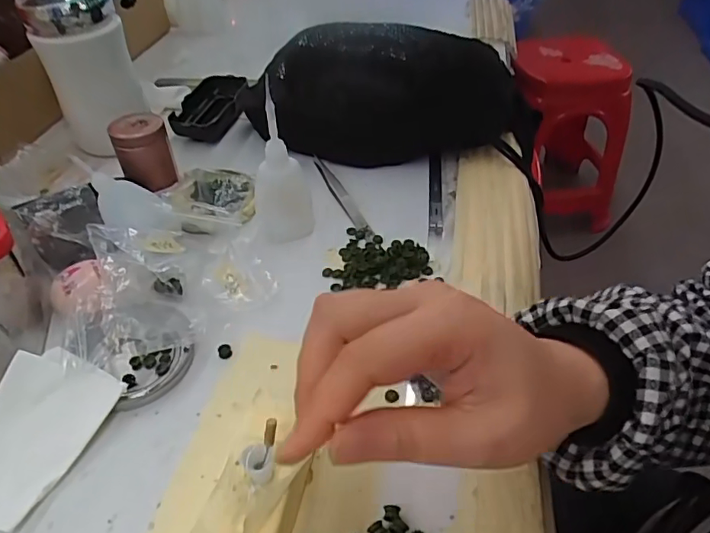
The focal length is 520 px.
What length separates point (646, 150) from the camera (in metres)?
1.54

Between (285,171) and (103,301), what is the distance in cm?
15.4

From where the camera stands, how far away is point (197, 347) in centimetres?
33.9

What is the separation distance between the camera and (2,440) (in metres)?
0.29

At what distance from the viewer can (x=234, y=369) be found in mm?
331

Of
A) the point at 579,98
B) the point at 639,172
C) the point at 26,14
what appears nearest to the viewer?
the point at 26,14

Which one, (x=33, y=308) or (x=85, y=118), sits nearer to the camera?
(x=33, y=308)

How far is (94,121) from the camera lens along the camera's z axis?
50.3 centimetres

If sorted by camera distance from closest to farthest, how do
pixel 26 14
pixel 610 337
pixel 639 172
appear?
1. pixel 610 337
2. pixel 26 14
3. pixel 639 172

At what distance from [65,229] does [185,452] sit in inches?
7.99

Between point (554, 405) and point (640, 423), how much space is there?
0.161ft

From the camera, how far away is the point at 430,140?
19.76 inches

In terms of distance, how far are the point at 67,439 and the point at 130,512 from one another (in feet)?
0.19

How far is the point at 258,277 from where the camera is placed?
14.79 inches

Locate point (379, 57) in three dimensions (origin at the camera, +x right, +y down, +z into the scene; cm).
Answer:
(2.2, -18.9, 47.1)

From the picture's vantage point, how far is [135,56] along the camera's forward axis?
83.2cm

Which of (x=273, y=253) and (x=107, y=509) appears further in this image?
(x=273, y=253)

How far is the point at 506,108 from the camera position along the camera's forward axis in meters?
0.50

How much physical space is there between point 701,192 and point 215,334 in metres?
1.88

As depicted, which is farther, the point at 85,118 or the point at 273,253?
the point at 85,118

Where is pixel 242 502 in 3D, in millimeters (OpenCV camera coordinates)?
(-52, 108, 238)

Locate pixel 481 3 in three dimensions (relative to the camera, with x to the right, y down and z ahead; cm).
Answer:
(19.1, -39.6, 78.4)

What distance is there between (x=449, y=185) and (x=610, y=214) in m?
1.36
